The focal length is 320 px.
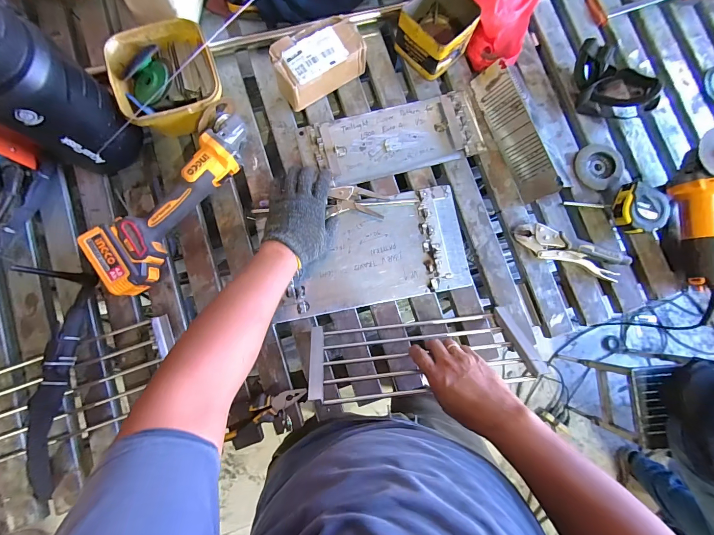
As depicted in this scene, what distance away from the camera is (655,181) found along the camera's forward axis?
0.665 meters

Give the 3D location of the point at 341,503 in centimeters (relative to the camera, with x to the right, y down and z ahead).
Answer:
(-1.6, 23.2, 31.6)

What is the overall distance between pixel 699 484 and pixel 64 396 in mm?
1599

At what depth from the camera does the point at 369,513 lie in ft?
0.988

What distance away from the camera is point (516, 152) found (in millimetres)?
633

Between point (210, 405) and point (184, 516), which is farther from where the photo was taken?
point (210, 405)

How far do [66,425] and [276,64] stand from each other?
2.395ft

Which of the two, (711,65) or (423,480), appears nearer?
(423,480)

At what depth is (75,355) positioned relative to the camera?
55.2 cm

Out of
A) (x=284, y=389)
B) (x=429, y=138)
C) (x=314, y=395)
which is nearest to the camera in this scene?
(x=314, y=395)

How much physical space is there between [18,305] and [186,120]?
1.506 ft

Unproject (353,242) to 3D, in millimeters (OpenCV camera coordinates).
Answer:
(-6, -47, 614)

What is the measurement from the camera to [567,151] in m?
0.653

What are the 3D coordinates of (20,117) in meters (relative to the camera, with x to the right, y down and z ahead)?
(-0.442, -0.197, 0.425)

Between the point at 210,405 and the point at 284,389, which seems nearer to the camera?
the point at 210,405

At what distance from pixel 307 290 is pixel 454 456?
1.161ft

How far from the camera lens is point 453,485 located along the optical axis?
330mm

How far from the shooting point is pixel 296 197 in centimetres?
53.2

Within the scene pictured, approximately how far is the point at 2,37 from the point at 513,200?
0.769 m

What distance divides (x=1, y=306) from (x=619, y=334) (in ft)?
6.726

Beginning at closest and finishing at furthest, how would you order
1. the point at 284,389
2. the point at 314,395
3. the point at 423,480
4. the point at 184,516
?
the point at 184,516, the point at 423,480, the point at 314,395, the point at 284,389

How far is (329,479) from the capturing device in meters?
0.352

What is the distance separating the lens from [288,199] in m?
0.530
